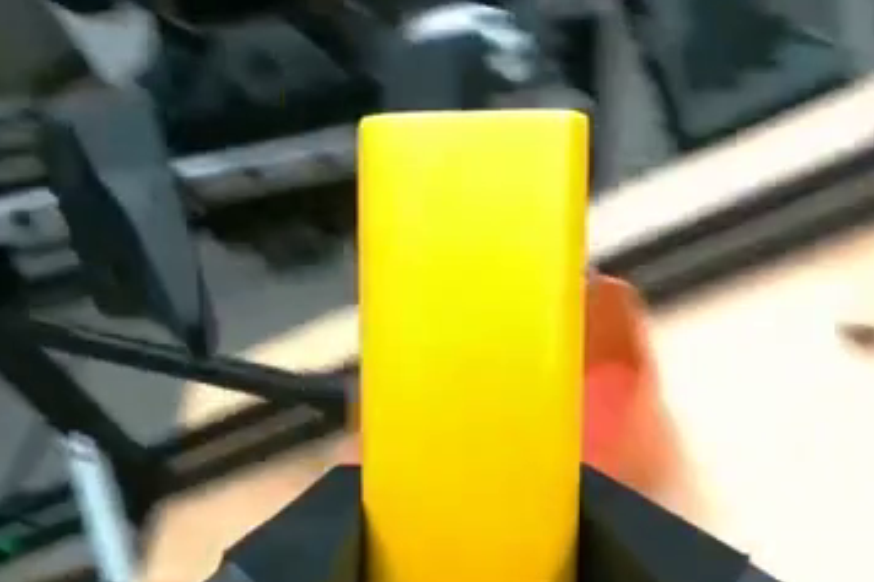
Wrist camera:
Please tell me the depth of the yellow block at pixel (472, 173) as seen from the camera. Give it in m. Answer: 0.084 m
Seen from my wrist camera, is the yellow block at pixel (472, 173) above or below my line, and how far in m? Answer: 0.045 m up
